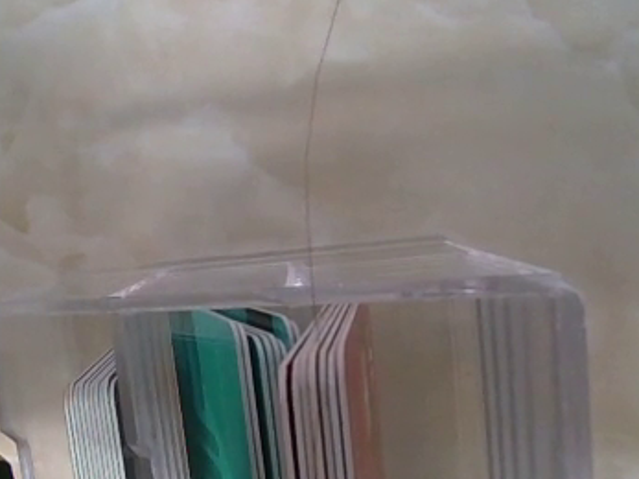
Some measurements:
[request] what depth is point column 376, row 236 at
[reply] Maybe 149 millimeters.
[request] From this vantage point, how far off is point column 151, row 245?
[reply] The depth is 166 millimeters.
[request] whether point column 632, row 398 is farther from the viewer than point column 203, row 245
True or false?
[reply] False.
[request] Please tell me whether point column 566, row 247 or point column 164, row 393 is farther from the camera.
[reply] Point column 566, row 247 lies farther out.
